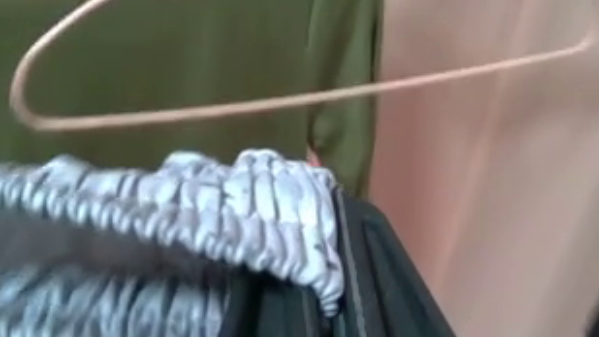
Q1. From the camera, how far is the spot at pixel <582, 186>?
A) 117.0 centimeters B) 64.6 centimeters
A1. B

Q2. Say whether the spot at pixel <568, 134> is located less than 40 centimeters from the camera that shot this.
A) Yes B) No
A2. B

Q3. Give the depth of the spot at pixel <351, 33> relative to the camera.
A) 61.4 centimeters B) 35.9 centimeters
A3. A

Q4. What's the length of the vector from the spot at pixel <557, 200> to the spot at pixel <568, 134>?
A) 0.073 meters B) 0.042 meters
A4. A

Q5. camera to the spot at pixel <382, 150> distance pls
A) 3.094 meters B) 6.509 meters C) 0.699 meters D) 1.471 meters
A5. C

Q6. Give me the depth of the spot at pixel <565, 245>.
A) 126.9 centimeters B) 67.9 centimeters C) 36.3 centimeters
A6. B

